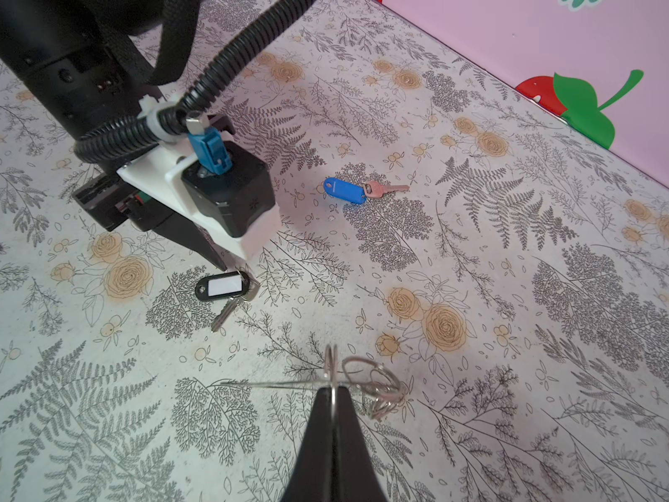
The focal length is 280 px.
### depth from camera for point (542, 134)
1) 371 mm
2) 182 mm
1

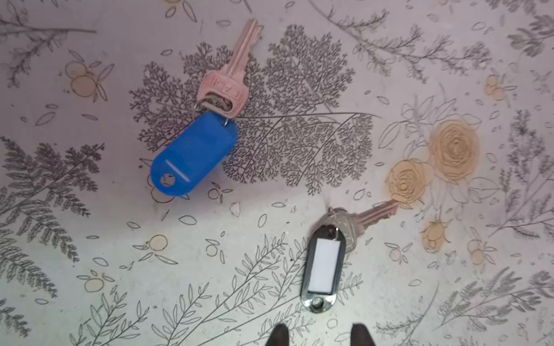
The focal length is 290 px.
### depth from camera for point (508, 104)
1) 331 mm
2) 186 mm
2

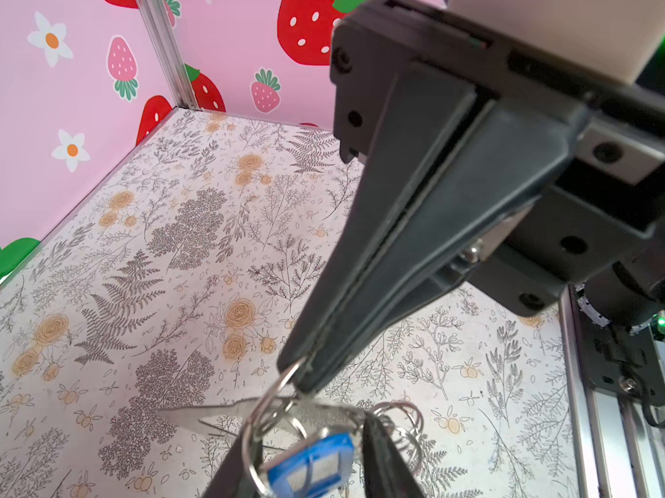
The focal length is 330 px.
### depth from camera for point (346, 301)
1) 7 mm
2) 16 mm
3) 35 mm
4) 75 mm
4

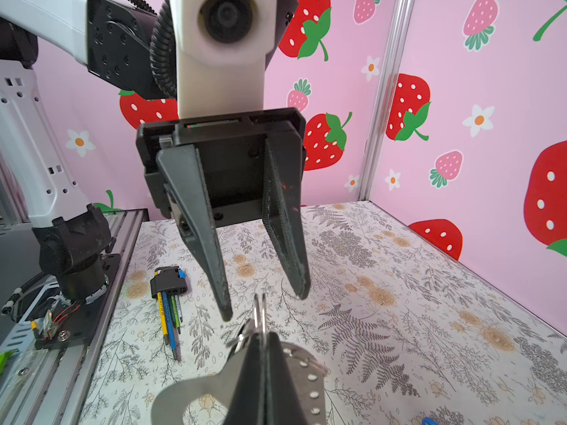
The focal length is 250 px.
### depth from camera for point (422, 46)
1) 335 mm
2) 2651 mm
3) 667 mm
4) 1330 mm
3

